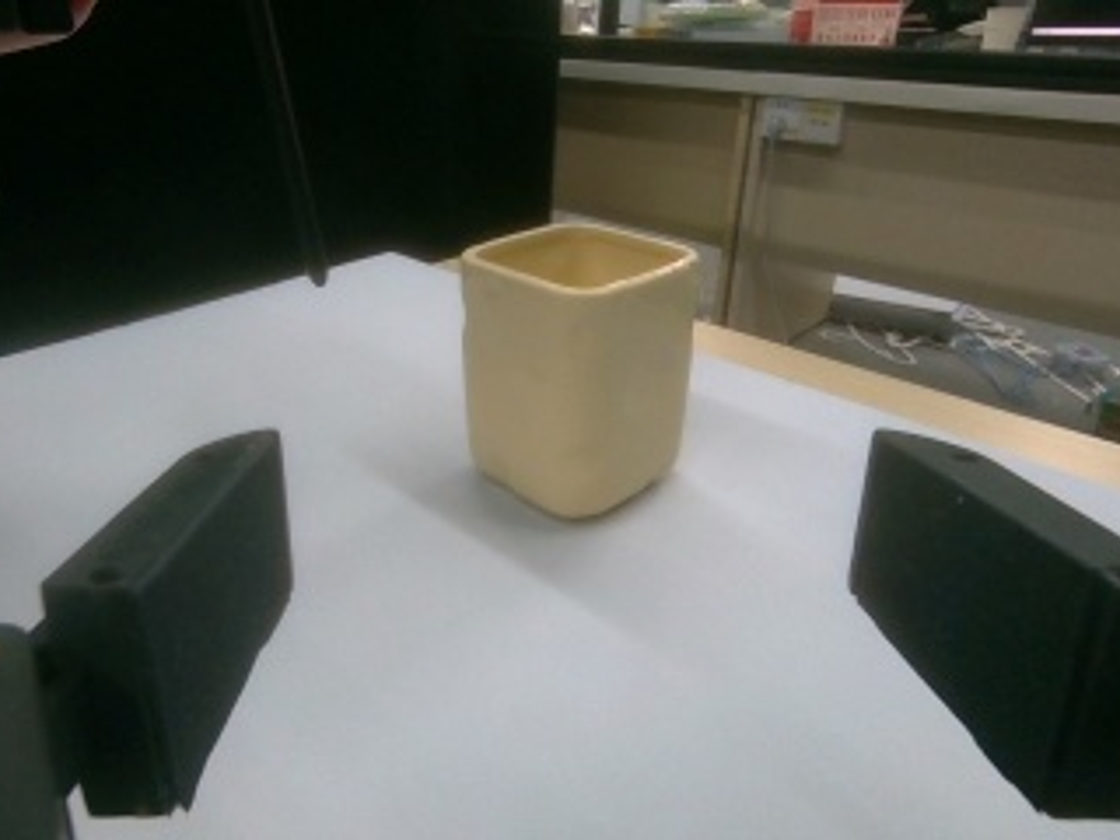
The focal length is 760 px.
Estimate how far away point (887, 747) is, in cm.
23.8
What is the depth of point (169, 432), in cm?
41.9
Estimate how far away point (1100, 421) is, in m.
1.654
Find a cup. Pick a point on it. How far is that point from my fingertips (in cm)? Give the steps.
Where the fingertips would meet: pixel (559, 464), depth: about 11.2 cm
Cup: pixel (558, 337), depth: about 29.5 cm
Ahead = object depth - fingertip depth = 29.5 - 11.2 = 18.3 cm
Right of the fingertips: about 1.4 cm
Down from the fingertips: about -3.8 cm
Distance = sqrt(ahead^2 + right^2 + down^2) = sqrt(18.3^2 + 1.4^2 + (-3.8)^2) = 18.7 cm
